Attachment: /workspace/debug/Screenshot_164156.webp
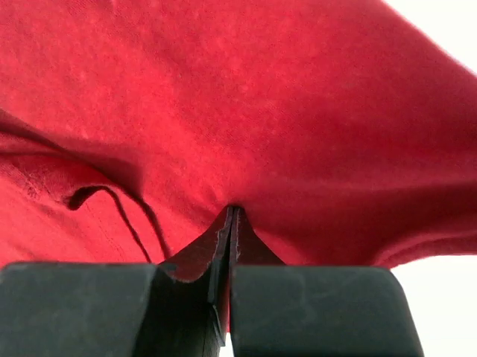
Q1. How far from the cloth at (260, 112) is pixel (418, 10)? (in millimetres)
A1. about 55mm

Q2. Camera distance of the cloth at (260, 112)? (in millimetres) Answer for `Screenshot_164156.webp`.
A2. about 108mm

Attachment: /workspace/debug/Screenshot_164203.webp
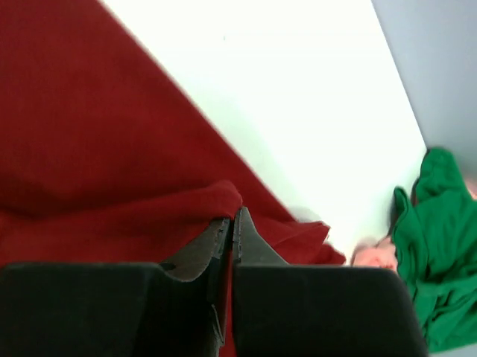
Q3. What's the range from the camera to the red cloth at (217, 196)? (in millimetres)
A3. about 164mm

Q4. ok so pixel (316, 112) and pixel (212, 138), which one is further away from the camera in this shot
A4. pixel (316, 112)

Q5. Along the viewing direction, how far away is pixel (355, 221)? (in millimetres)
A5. about 315mm

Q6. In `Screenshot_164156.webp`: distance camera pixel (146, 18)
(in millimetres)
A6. about 96mm

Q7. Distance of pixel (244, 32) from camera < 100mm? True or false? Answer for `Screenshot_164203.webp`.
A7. false

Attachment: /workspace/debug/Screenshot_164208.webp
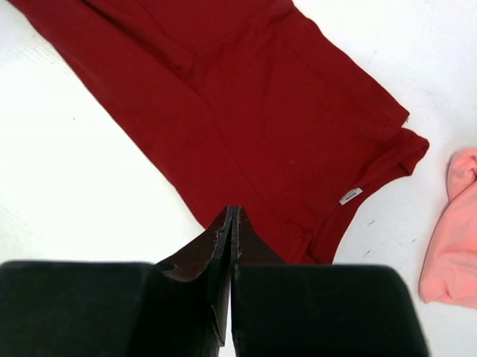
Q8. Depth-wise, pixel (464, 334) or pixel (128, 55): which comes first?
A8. pixel (128, 55)

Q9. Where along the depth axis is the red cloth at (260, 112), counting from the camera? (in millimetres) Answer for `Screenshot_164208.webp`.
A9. about 293mm

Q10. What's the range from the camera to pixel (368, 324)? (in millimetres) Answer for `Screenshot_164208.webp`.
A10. about 30mm

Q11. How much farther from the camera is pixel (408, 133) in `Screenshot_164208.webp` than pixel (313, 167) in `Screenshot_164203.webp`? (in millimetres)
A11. 49mm

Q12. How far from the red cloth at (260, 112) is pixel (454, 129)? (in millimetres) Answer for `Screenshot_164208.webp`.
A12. about 231mm

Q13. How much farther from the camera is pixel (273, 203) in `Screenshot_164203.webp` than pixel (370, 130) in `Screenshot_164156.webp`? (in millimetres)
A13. 126mm

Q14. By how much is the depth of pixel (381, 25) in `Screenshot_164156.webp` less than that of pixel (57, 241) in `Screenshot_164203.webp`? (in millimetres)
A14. 62mm

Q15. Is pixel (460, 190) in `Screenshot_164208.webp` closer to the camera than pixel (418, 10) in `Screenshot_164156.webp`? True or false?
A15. false

